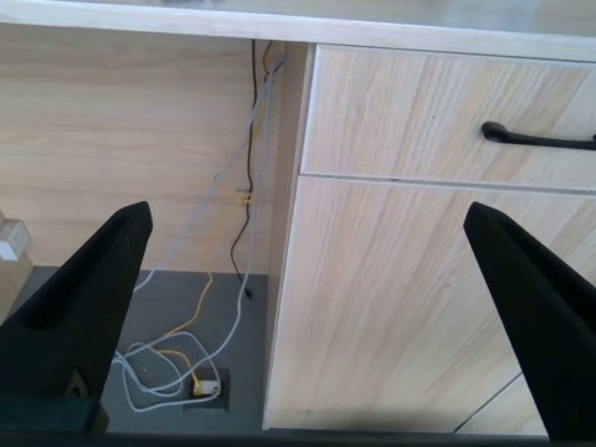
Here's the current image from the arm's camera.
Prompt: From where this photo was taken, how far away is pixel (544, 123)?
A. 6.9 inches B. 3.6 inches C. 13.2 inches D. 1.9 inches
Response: C. 13.2 inches

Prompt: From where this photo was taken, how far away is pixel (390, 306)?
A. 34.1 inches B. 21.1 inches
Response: B. 21.1 inches

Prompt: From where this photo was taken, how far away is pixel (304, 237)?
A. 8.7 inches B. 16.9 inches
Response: B. 16.9 inches

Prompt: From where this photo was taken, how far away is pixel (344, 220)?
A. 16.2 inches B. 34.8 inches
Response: A. 16.2 inches

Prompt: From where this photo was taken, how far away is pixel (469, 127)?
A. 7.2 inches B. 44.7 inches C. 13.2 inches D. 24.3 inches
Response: C. 13.2 inches

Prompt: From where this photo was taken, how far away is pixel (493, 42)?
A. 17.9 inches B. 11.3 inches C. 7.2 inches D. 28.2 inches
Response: B. 11.3 inches

